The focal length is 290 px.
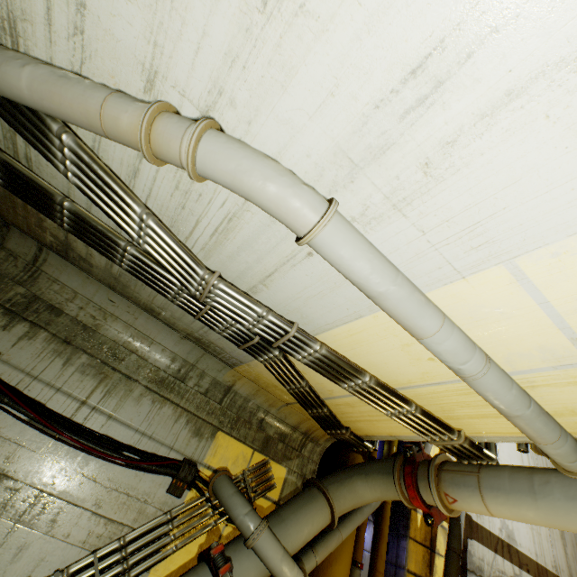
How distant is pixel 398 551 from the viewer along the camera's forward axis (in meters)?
5.31

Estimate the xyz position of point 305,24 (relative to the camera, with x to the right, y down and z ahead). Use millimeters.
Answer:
(67, -1056, 1155)

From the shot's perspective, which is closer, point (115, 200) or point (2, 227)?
point (115, 200)

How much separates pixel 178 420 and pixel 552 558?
35.6 feet

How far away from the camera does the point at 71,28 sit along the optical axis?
4.86ft

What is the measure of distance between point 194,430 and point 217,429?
1.10ft

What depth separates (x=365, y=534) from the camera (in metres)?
4.92

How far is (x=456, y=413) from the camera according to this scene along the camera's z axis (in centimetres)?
292

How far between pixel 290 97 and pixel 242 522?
401 cm

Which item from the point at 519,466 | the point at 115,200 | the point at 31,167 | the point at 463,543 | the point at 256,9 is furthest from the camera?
the point at 463,543

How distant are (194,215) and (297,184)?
1.01 metres

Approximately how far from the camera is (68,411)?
3.29 m

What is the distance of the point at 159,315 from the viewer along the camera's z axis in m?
3.70

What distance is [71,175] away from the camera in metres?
2.11

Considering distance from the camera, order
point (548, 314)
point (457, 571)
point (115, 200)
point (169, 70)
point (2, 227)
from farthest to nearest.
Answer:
point (457, 571), point (2, 227), point (115, 200), point (548, 314), point (169, 70)

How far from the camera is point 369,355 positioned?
2.71m

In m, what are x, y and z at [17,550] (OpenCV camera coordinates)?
(-2.55, 2.47, 2.72)

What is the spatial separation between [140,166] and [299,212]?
1.28 meters

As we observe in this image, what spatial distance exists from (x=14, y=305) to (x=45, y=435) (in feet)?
4.99

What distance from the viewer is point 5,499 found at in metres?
2.79

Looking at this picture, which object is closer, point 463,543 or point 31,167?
point 31,167

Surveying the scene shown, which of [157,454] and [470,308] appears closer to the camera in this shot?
[470,308]

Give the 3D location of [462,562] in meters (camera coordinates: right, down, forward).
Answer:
(3.52, 5.55, 5.85)
